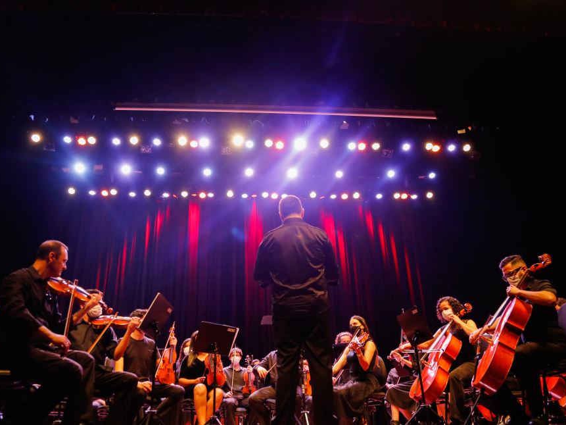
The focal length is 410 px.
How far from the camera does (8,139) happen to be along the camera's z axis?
8.27 meters

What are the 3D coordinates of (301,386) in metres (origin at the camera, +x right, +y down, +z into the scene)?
(0.26, 2.48, 5.89)

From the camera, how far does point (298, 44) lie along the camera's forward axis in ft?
22.2

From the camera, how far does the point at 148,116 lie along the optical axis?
798 cm

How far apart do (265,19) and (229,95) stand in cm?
186

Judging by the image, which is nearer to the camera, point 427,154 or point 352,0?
point 352,0

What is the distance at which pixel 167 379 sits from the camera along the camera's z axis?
6.16 metres

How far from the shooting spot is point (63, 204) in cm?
1025

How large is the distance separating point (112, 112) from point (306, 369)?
5841 mm

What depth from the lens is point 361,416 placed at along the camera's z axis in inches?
225

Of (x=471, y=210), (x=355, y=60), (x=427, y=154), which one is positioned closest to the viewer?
(x=355, y=60)

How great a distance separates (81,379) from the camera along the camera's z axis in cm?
358

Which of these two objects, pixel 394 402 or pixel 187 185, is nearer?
pixel 394 402

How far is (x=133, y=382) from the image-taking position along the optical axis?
186 inches

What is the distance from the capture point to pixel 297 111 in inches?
312

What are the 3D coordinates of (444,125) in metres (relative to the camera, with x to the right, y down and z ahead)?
(3.30, -1.78, 8.51)

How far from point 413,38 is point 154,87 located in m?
4.57

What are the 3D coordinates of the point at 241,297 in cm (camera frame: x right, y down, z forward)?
(-104, 211, 1028)

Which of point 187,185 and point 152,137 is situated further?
point 187,185

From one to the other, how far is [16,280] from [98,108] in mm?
4985

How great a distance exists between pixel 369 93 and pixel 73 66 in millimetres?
5335

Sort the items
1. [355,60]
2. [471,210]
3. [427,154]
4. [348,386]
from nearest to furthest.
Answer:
[348,386] < [355,60] < [427,154] < [471,210]

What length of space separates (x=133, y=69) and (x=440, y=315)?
6.41 metres
